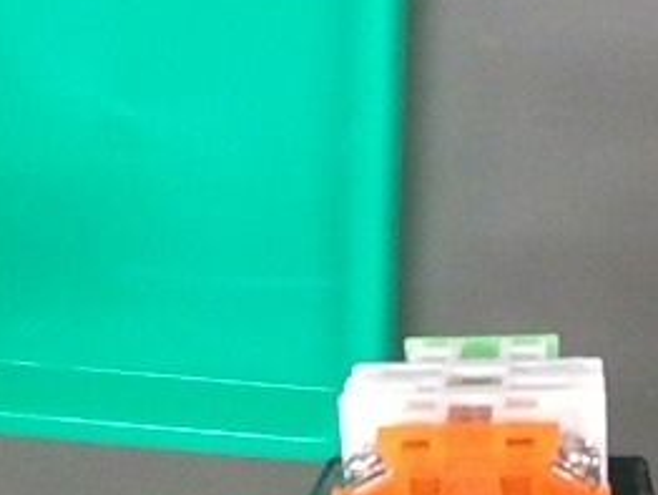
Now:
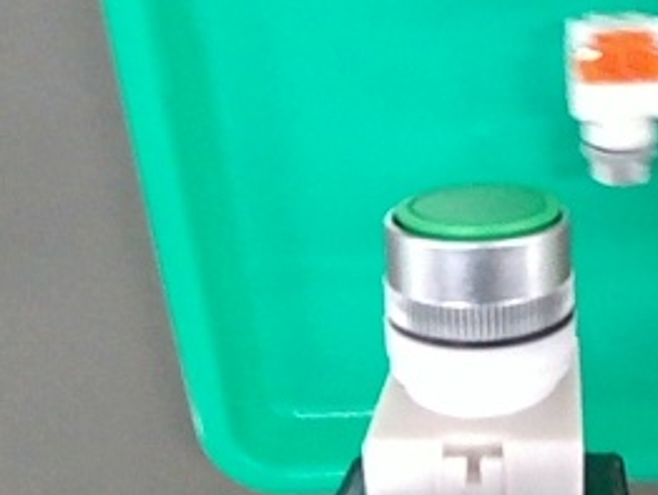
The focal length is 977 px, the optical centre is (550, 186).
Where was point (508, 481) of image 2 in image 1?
moved
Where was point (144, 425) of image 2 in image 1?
out of view
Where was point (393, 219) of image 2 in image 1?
moved
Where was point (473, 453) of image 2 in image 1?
moved
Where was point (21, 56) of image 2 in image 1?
out of view
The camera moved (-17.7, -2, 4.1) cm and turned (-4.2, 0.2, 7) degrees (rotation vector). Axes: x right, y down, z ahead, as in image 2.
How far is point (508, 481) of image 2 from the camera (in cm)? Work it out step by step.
Same point in image 1: it moved, so can't triangulate
Depth by eye ~ 13.6 cm
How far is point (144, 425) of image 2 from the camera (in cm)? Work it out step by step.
Same point in image 1: out of view, so can't triangulate
Depth by eye ~ 46.0 cm
